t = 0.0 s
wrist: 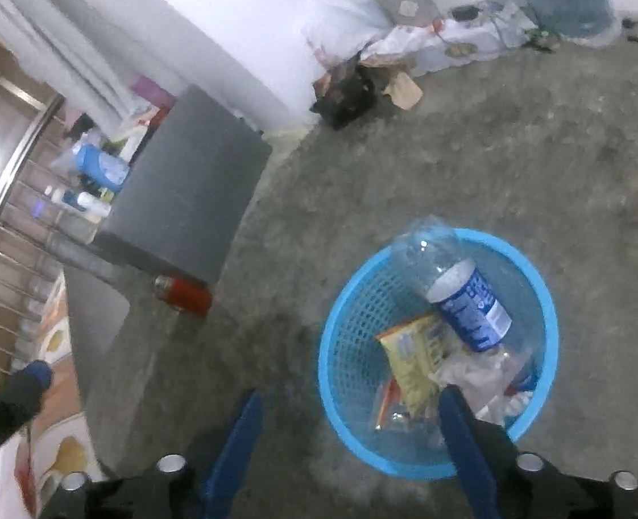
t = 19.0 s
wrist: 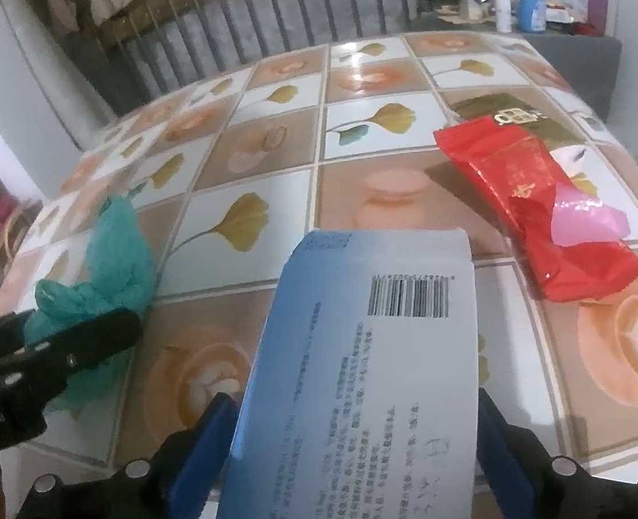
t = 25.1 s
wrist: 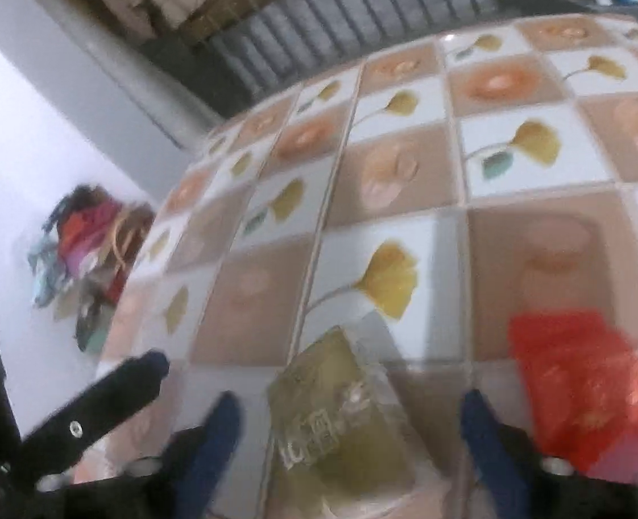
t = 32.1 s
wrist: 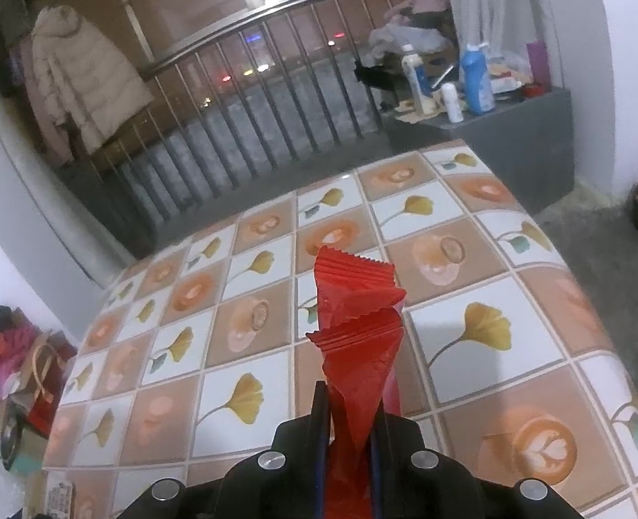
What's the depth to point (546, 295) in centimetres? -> about 23 cm
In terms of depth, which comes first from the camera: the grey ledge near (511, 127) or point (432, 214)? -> point (432, 214)
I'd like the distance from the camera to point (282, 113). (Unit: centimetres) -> about 213 cm
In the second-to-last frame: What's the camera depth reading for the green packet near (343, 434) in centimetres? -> about 12 cm
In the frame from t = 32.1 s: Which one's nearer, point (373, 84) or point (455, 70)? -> point (455, 70)
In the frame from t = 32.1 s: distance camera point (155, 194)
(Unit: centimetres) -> about 234 cm
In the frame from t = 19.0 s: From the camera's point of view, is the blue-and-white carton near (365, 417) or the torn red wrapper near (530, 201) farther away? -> the torn red wrapper
